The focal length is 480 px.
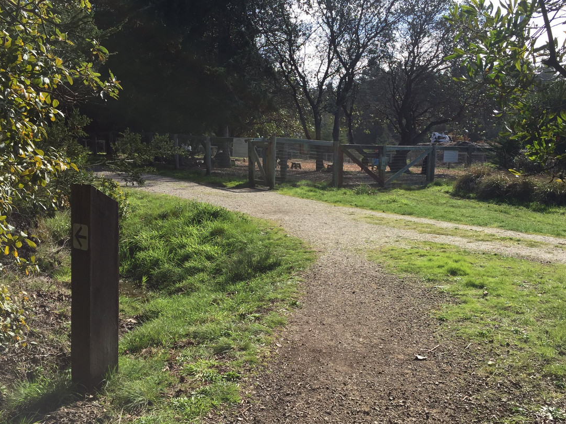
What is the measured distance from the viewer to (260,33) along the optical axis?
24640mm

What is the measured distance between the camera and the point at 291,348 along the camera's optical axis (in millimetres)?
4344

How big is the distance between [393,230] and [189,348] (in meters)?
5.40

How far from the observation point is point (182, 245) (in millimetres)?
8671

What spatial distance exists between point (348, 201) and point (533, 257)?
21.3 feet

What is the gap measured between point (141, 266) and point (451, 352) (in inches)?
224

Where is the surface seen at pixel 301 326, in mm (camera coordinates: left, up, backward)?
(-184, -1148, -4809)

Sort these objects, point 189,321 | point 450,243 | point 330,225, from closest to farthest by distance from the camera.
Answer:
point 189,321, point 450,243, point 330,225

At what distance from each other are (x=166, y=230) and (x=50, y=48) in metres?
5.74

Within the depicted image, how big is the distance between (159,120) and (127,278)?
16683 mm

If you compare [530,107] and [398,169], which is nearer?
[530,107]

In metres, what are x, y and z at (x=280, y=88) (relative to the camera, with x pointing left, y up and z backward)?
(0.12, 7.04, -27.37)

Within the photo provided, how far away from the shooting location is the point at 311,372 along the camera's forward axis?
391 cm

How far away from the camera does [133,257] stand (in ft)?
28.1

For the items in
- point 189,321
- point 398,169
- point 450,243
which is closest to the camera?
point 189,321

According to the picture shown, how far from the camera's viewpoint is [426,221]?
10197 millimetres

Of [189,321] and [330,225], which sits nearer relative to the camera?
[189,321]

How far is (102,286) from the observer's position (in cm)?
350

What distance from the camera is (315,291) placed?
578 centimetres

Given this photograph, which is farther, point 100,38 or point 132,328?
point 100,38

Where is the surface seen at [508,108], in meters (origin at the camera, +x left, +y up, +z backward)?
(-1.76, 0.81, -3.75)

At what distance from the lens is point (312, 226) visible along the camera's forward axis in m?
9.23

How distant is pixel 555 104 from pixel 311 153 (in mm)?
13785
